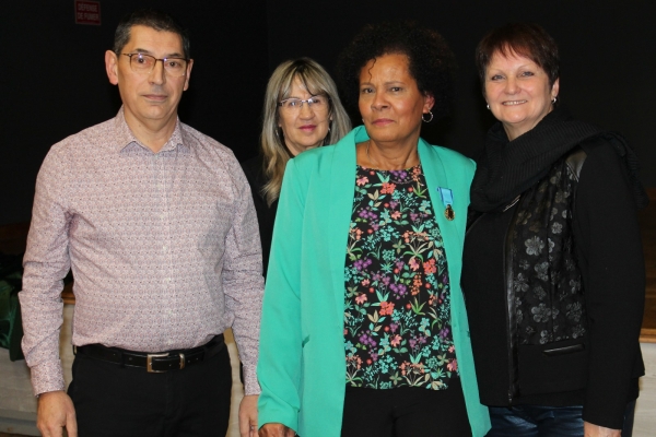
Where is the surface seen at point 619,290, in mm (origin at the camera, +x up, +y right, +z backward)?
(-186, 759, -1971)

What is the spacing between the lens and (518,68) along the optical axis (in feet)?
7.22

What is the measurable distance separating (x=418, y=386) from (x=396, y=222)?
0.47 meters

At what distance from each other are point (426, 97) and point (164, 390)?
124 cm

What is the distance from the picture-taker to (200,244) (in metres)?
2.45

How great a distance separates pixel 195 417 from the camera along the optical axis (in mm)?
2473

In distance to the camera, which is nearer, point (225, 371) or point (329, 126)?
point (225, 371)

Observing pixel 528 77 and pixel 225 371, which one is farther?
pixel 225 371

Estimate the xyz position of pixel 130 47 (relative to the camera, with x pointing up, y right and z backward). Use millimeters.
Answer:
(548, -632, -2424)

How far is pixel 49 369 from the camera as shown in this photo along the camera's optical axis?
2361mm

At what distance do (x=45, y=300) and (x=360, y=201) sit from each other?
1045 millimetres

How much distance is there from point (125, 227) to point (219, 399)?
66 cm

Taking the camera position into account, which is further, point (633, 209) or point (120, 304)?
point (120, 304)

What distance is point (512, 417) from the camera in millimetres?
2242

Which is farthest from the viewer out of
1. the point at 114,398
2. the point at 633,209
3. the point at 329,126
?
the point at 329,126

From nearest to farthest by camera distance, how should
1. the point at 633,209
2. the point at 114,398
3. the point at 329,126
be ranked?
the point at 633,209, the point at 114,398, the point at 329,126

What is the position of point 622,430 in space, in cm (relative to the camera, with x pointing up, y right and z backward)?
(-59, 82, -211)

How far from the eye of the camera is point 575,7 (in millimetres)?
8945

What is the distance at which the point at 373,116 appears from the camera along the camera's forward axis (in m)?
2.28

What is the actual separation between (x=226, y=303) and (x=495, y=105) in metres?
1.16

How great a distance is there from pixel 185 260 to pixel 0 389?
94.9 inches

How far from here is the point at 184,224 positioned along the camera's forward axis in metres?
2.43

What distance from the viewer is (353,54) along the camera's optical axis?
95.3 inches
